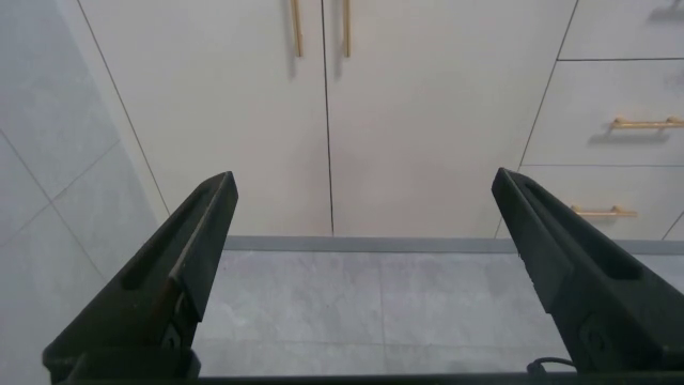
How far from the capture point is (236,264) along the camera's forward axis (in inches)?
37.46

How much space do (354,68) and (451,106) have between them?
195 mm

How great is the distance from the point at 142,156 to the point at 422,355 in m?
0.734

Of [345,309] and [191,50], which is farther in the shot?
[345,309]

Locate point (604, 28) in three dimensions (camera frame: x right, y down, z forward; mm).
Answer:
(429, -274, 556)

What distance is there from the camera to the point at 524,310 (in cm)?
82.5

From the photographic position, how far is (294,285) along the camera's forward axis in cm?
89.9

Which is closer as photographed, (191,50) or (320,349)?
(191,50)

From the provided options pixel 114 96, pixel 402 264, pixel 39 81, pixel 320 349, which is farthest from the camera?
pixel 402 264

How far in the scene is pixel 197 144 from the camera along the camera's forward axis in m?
0.714

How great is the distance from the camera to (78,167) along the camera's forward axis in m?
0.602

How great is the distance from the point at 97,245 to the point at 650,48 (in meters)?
1.044

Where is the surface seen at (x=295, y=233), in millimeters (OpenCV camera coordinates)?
(-113, 93, 876)

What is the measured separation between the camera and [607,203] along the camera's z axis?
803mm

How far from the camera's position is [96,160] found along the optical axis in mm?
646

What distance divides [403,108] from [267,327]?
0.566 metres

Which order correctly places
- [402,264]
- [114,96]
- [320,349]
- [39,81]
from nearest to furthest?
[39,81] < [114,96] < [320,349] < [402,264]

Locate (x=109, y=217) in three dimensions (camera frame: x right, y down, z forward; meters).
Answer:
(-0.459, 0.042, 0.683)

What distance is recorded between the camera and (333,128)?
2.252ft

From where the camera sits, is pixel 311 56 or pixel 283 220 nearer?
pixel 311 56

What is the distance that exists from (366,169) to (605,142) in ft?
1.602

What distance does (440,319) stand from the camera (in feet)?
2.655

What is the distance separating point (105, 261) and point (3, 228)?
0.213m
